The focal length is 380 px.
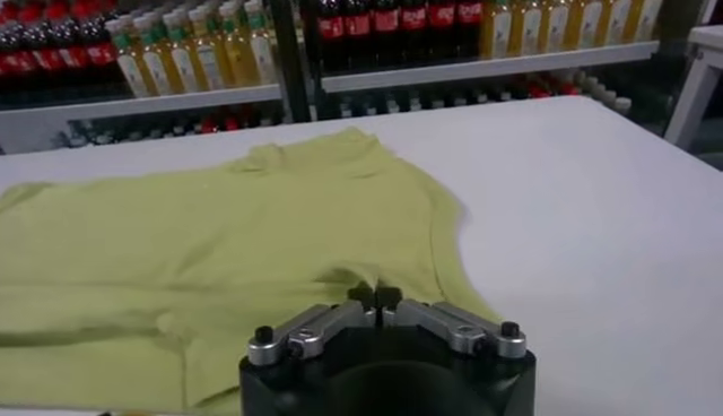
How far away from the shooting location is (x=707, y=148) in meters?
1.828

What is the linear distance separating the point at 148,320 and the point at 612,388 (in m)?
0.306

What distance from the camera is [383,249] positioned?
1.053 feet

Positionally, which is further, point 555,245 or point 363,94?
point 363,94

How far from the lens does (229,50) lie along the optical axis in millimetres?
992

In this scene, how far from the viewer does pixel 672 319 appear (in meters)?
0.242

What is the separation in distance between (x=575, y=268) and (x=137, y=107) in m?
1.146

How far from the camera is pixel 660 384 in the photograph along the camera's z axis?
20.9 centimetres

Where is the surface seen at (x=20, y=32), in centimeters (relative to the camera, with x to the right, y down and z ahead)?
(-89.1, -46.5, 96.5)

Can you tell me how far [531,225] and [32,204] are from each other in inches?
21.75

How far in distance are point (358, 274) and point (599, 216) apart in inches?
8.79

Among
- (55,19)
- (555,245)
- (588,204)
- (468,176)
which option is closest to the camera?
(555,245)

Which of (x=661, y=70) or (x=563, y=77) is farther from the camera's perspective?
(x=563, y=77)

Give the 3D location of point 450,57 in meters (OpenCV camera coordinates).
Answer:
(0.229, -0.421, 1.013)

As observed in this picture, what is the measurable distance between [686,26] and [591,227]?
3.070ft

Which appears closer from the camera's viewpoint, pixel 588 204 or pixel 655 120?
pixel 588 204

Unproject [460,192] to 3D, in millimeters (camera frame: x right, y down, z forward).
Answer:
(97, -20, 383)

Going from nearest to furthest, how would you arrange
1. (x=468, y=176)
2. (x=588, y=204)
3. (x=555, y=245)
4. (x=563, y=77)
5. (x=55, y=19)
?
(x=555, y=245)
(x=588, y=204)
(x=468, y=176)
(x=55, y=19)
(x=563, y=77)

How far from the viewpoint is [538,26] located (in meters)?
0.963

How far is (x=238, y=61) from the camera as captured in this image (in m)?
1.008

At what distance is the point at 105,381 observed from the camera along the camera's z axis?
23.8 centimetres

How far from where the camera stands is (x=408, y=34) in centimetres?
97.6

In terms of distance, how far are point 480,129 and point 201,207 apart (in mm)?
359
